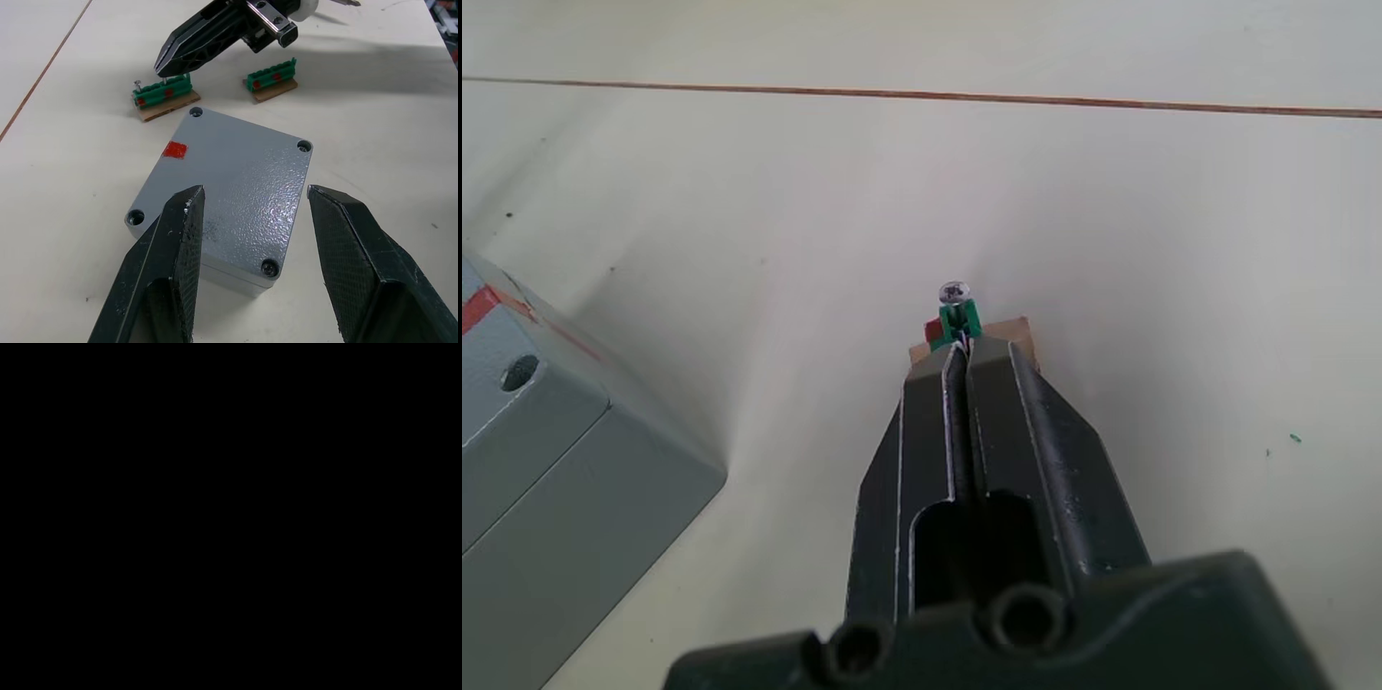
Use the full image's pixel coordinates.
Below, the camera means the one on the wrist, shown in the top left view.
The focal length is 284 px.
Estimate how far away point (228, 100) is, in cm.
24.3
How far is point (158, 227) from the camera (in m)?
0.07
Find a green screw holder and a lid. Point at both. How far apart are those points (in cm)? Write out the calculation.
Green screw holder: pixel (161, 92), depth ≈ 22.2 cm
Lid: pixel (236, 179), depth ≈ 13.6 cm
Difference across the image ≈ 8.7 cm
Depth difference = 22.2 - 13.6 = 8.6 cm
Straight-line distance = √(difference across the image² + depth difference²) = √(8.7² + 8.6²) = 12.2 cm
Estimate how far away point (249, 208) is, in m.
0.13
